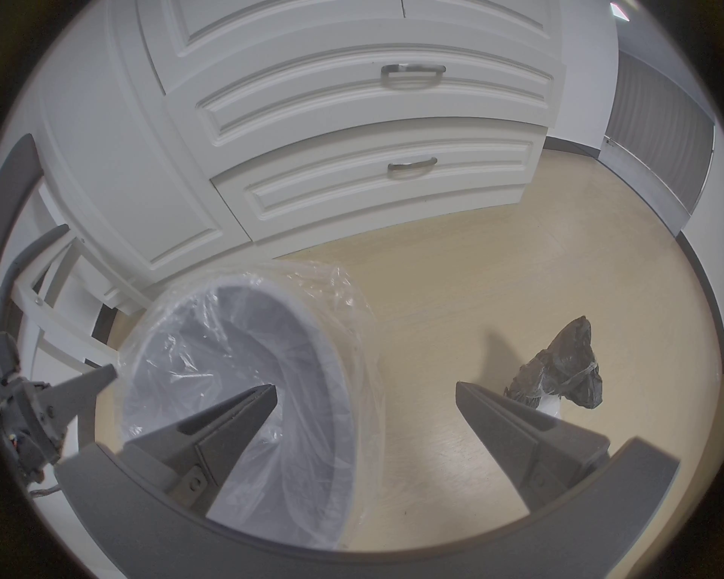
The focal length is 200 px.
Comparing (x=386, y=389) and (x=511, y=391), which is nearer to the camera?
(x=511, y=391)

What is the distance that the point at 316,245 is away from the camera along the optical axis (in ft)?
1.670

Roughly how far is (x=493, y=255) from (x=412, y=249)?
0.643 feet

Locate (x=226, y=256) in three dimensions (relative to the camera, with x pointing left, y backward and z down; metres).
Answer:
(0.366, -0.460, -0.090)

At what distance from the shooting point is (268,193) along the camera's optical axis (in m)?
0.353

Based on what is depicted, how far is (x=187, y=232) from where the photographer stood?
359 mm

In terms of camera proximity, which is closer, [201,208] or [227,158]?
[227,158]

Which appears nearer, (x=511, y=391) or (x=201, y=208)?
(x=511, y=391)

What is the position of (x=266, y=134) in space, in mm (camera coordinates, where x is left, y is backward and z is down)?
(160, -251, -259)

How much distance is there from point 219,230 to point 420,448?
0.587m

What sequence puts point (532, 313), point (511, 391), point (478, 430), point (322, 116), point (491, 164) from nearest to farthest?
point (478, 430), point (511, 391), point (322, 116), point (532, 313), point (491, 164)

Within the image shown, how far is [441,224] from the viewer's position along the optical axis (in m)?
0.486

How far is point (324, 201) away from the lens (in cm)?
39.9

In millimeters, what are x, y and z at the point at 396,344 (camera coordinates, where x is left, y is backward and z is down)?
(-62, -339, 97)

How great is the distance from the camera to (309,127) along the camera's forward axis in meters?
0.262

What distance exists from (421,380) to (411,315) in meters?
0.120

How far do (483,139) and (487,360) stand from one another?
1.497ft

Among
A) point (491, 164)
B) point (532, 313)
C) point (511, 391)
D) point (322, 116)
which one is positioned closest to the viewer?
point (511, 391)

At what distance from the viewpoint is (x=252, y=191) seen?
33.8 cm

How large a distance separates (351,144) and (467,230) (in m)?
0.351

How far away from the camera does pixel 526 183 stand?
0.425 meters

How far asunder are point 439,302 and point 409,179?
27.5 centimetres

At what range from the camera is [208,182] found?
291 mm
